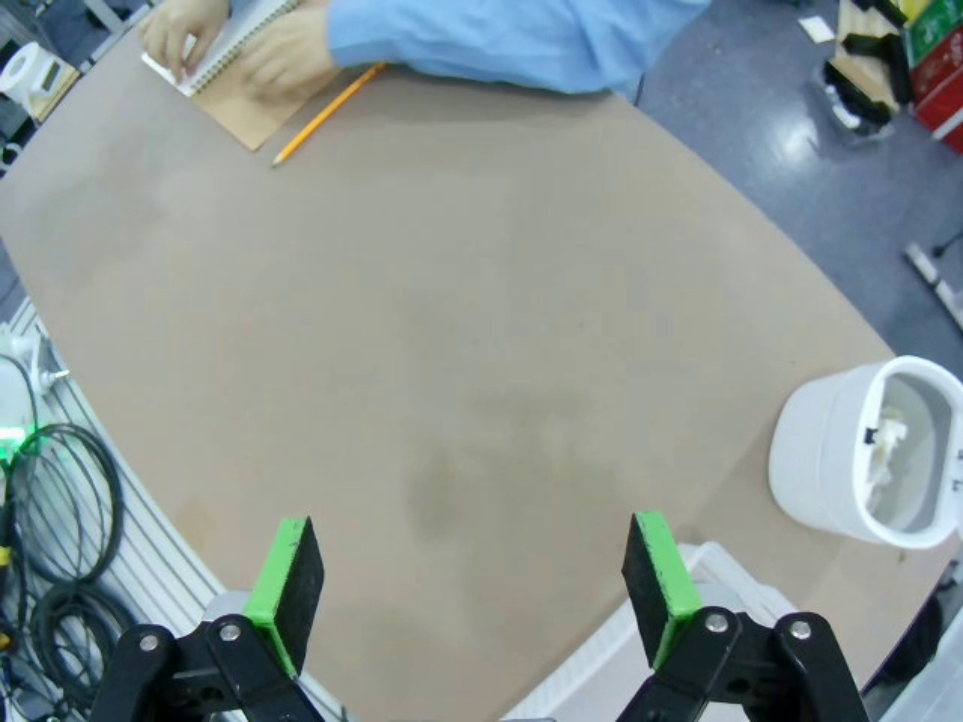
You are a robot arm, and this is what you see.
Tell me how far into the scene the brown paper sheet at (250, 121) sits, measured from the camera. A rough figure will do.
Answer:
50 centimetres
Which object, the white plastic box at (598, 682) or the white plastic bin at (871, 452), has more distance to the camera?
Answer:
the white plastic box
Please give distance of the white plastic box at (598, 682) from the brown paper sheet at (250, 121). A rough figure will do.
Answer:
64 centimetres
